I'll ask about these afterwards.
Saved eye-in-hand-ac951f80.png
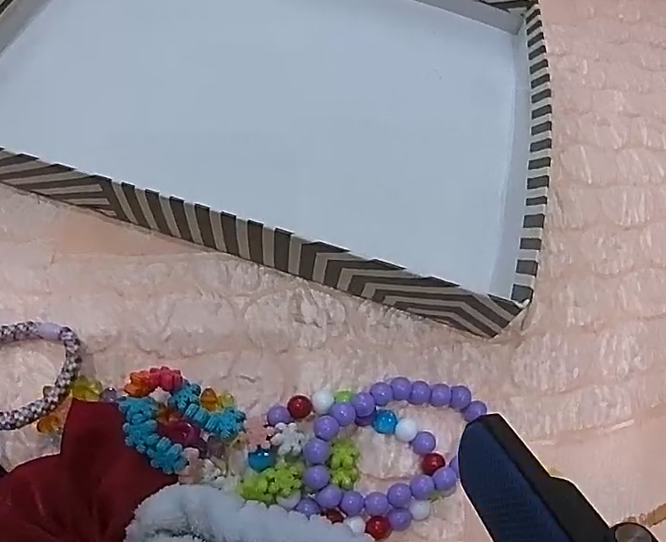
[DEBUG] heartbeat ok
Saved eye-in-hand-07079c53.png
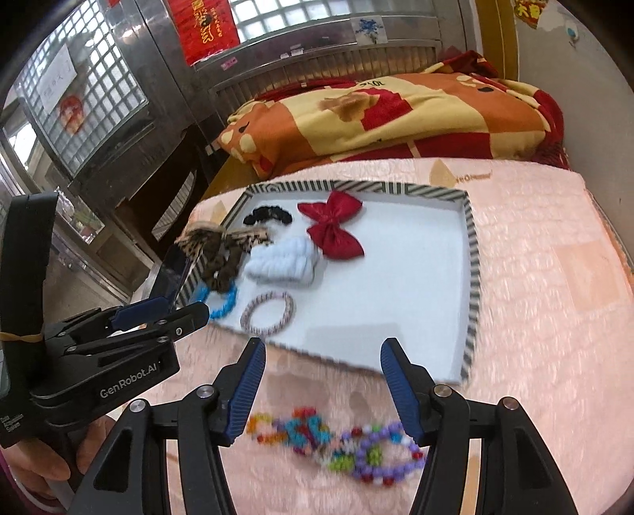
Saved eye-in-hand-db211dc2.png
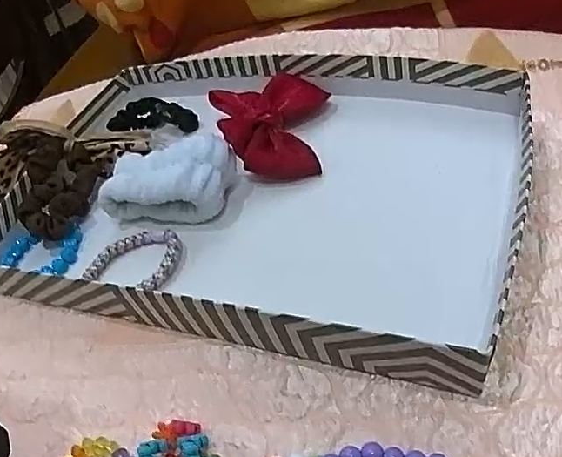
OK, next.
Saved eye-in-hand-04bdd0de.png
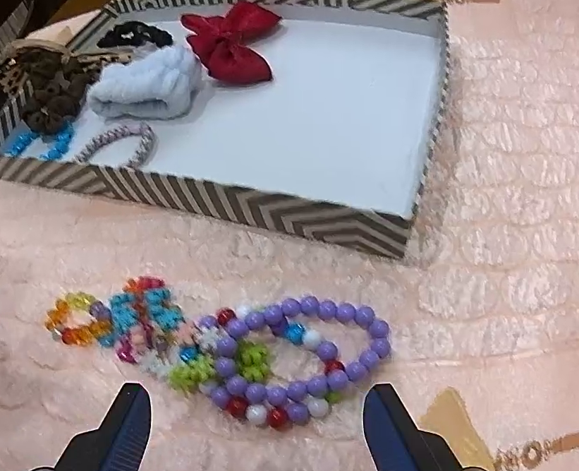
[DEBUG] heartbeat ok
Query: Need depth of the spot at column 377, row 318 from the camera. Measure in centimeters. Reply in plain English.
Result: The distance between the camera and the spot at column 377, row 318 comes out to 20.1 centimeters.
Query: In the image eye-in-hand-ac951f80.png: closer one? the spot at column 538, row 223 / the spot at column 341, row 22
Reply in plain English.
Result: For the spot at column 538, row 223 versus the spot at column 341, row 22, closer to the camera is the spot at column 538, row 223.
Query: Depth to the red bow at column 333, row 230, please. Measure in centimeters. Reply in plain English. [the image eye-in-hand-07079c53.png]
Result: The red bow at column 333, row 230 sits 28.4 centimeters from the camera.
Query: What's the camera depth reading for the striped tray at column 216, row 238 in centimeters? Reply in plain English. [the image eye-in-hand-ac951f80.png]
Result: The image puts the striped tray at column 216, row 238 at a depth of 22.2 centimeters.
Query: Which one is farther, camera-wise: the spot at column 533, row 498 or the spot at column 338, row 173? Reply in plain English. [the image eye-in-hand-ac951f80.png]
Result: Depth comparison of the spot at column 533, row 498 and the spot at column 338, row 173: the farther is the spot at column 338, row 173.
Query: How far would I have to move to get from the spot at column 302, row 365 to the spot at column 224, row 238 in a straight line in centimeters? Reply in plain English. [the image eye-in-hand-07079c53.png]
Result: As the crow flies, the spot at column 302, row 365 to the spot at column 224, row 238 is 19.4 centimeters.
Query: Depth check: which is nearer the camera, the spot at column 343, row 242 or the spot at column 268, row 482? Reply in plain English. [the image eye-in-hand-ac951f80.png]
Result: Out of the spot at column 343, row 242 and the spot at column 268, row 482, closest to the camera is the spot at column 268, row 482.
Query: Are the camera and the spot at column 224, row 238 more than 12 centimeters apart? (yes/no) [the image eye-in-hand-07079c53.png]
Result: yes
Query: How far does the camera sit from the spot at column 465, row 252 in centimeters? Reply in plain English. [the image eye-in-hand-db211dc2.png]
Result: The image puts the spot at column 465, row 252 at a depth of 26.6 centimeters.
